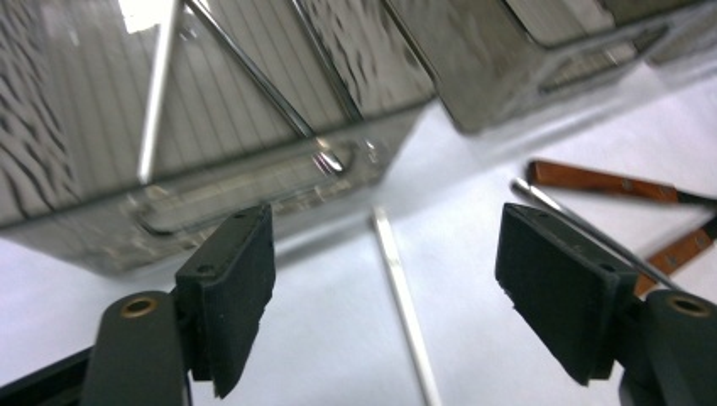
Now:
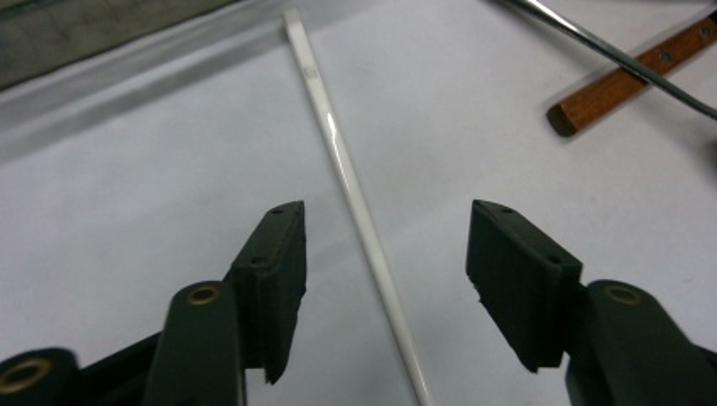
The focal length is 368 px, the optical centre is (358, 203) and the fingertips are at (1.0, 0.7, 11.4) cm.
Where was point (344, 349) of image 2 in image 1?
out of view
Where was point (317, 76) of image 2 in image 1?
[398, 264]
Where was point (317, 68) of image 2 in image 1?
[397, 255]
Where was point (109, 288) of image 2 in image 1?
out of view
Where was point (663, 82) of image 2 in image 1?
[669, 281]
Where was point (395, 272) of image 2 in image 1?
out of view
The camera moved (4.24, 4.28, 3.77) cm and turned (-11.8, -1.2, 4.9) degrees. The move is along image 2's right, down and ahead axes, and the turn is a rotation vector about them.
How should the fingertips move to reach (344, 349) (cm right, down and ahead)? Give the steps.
Match in image 1: out of view, so can't triangulate
Estimated depth ≈ 13.9 cm
Right of the camera = (x - centre x) * depth / focal length = (344 - 358) * 13.9 / 368 = -0.5 cm
Down from the camera = (y - centre y) * depth / focal length = (349 - 203) * 13.9 / 368 = 5.5 cm
Offset = (right, down, depth) - fingertips = (-0.5, 5.5, 13.9) - (1.0, 0.7, 11.4) = (-1.5, 4.8, 2.5) cm
Between the fingers? no
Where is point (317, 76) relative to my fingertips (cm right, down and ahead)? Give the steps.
Match in image 1: (398, 264)
Lens distortion: small
With the camera's turn undone = (398, 264) rotated by (11.8, 1.2, -4.9) degrees = (407, 184)
Shift in y = 184 - 76 = 108 px
Pixels from centre = 184 - 203 = -19 px
Depth = (focal length * move down - pixels from centre * move ahead) / shift = (368 * 4.28 - (-19) * 3.77) / 108 = (1575.04 - (-71.63)) / 108 = 1646.67 / 108 = 15.2 cm
Right of the camera = (x - centre x) * depth / focal length = (317 - 358) * 15.2 / 368 = -1.7 cm
Down from the camera = (y - centre y) * depth / focal length = (76 - 203) * 15.2 / 368 = -5.2 cm
Offset = (right, down, depth) - fingertips = (-1.7, -5.2, 15.2) - (1.0, 0.7, 11.4) = (-2.7, -5.9, 3.8) cm
Between the fingers? no
